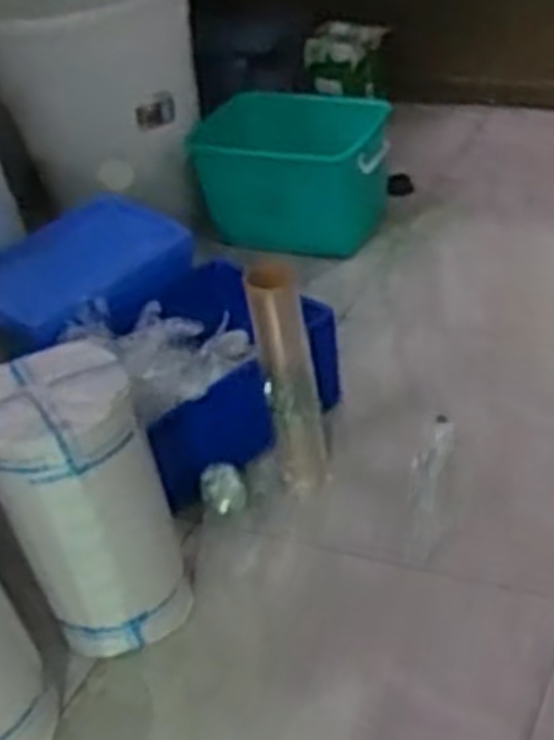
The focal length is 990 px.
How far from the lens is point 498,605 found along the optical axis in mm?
1734

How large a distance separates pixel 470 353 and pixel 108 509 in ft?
3.56

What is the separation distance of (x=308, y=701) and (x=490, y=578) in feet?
1.42

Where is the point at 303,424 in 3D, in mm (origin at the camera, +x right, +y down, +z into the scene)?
(55, 111, 2010)

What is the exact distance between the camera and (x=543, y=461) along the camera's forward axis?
202.2 cm

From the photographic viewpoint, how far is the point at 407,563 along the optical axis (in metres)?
1.85

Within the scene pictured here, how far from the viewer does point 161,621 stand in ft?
5.93

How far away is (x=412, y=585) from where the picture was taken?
181.8 cm

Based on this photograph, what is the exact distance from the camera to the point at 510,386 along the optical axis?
2.27 metres

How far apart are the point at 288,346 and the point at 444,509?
43.2 centimetres

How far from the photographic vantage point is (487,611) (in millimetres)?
1731

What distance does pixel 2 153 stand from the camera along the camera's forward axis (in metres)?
2.78

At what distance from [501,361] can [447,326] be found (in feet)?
0.73

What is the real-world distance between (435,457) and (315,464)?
0.25 meters

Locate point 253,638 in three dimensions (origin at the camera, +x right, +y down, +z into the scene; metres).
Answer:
(-0.045, 0.484, 1.764)

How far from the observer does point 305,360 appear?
193.7cm

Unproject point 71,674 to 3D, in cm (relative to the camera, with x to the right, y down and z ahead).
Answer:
(-37.7, 55.6, 179.7)
